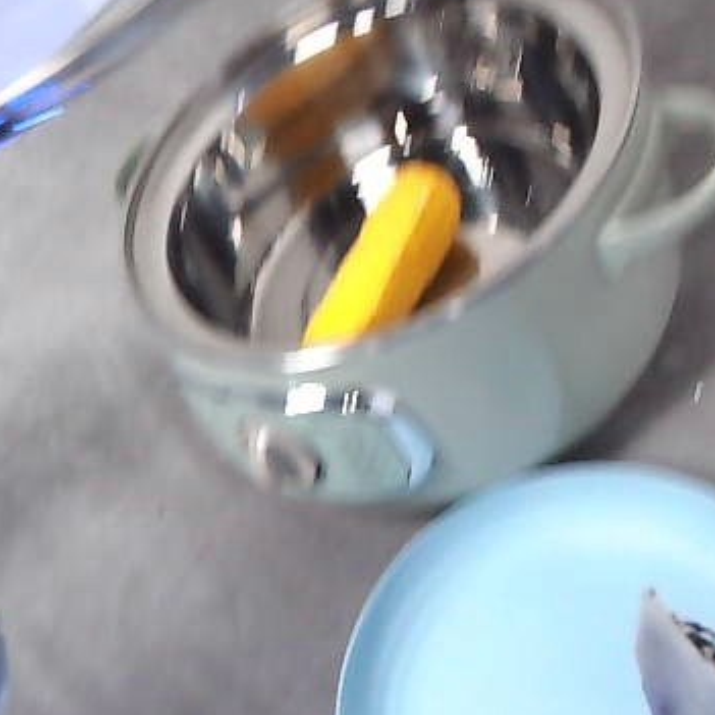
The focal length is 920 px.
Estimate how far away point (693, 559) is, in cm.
38.2
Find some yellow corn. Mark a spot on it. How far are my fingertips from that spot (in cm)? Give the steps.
Where the fingertips would meet: at (329, 636), depth ≈ 13.4 cm
Yellow corn: at (392, 259), depth ≈ 43.7 cm
Ahead = object depth - fingertip depth = 43.7 - 13.4 = 30.3 cm
Right of the fingertips ≈ 2.9 cm
Down from the fingertips ≈ -12.1 cm
Straight-line distance = sqrt(ahead^2 + right^2 + down^2) = sqrt(30.3^2 + 2.9^2 + (-12.1)^2) = 32.8 cm
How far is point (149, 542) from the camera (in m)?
0.512
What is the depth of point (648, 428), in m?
0.430
